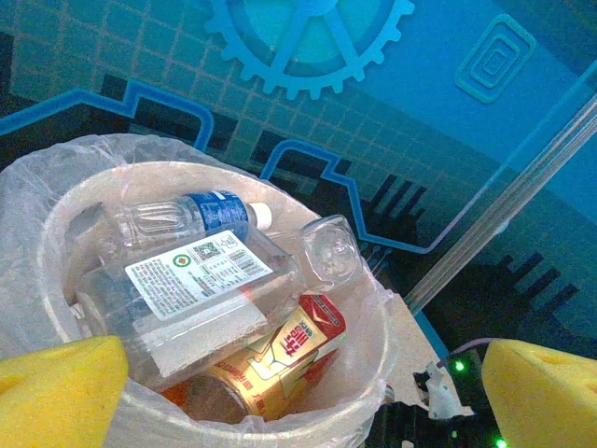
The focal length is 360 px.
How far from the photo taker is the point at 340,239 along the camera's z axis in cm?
29.7

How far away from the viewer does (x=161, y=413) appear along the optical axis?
0.161m

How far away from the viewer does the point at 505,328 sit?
0.770 m

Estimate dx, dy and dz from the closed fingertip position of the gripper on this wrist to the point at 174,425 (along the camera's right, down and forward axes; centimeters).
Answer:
(-5.7, 5.6, 6.8)

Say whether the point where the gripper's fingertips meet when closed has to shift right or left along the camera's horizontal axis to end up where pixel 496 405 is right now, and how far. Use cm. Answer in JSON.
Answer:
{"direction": "right", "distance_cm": 4.7}

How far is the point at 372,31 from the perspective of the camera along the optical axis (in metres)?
0.496

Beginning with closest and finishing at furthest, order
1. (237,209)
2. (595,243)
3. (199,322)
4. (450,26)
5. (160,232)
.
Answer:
(199,322)
(160,232)
(237,209)
(450,26)
(595,243)

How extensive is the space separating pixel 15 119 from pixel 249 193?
0.309 metres

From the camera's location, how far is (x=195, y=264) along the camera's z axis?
0.855 feet

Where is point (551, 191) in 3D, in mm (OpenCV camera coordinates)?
(524, -65, 743)

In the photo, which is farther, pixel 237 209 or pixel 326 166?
pixel 326 166

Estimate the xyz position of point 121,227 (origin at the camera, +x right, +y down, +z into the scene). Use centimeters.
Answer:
(-13.1, 0.3, 26.8)

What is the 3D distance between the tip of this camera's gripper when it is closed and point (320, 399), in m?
0.226

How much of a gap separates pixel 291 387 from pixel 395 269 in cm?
65.2

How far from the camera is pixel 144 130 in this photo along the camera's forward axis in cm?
48.8

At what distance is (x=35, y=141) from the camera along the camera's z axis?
45.5cm

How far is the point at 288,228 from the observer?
15.60 inches

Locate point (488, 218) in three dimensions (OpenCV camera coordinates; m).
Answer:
(0.434, -0.011, 0.825)

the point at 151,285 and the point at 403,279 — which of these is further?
the point at 403,279

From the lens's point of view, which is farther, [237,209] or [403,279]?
[403,279]

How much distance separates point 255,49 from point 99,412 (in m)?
0.468

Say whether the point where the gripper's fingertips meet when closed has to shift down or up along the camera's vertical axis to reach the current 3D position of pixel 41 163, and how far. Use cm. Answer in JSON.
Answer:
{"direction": "up", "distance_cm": 7.1}

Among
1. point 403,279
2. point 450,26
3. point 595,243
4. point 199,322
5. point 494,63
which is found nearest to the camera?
point 199,322

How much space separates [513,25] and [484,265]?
1.648 feet

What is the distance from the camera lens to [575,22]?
0.578 m

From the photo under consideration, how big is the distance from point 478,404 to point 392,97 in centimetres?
43.9

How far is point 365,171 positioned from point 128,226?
1.519 feet
